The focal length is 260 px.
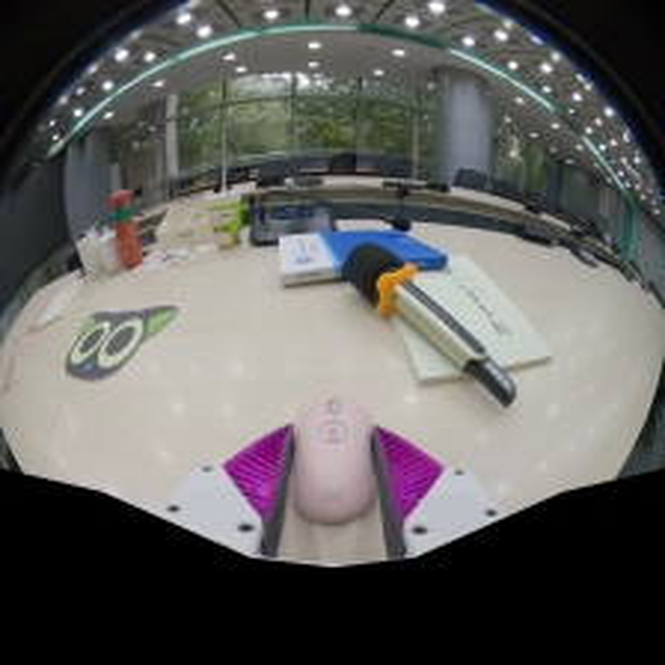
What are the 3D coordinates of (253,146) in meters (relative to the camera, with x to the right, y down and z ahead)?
(-1.513, -3.535, 3.854)

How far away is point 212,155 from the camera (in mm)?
3752

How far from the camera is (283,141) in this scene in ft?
12.816

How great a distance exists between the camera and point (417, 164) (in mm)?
4568

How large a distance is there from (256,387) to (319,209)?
523 millimetres

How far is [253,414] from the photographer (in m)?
0.216

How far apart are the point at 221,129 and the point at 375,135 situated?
307.8 cm

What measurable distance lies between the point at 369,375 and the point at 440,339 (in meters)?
0.082

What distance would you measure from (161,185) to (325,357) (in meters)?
5.611

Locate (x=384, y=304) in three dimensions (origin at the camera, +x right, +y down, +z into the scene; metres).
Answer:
(0.062, -0.033, 0.308)

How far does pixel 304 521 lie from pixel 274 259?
0.447m

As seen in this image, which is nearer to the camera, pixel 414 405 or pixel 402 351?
pixel 414 405

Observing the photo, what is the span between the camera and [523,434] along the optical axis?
18.3 cm

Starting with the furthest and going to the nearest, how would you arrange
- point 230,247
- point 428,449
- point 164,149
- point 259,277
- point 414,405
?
point 164,149
point 230,247
point 259,277
point 414,405
point 428,449

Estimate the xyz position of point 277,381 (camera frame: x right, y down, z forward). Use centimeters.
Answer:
(-5.4, 4.8, 24.7)

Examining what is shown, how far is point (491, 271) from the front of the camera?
47.4cm

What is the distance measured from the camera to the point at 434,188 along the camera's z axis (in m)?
1.516

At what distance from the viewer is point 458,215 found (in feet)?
6.688

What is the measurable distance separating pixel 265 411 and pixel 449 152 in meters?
4.171

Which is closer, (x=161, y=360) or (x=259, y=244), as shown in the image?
(x=161, y=360)

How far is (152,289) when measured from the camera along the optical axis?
410mm

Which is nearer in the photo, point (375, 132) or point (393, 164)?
point (393, 164)

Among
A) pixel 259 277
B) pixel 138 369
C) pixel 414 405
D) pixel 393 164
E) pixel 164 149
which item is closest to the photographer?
pixel 414 405
